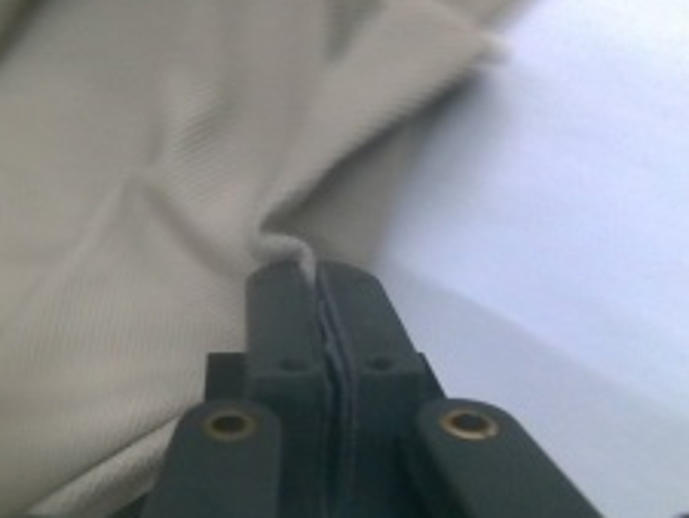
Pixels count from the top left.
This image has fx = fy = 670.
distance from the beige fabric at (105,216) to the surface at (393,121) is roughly 6.0 cm
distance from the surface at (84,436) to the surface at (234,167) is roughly 5.6 cm
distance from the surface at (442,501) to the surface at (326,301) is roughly 3.8 cm
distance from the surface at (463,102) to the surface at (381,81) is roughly 1.6 cm
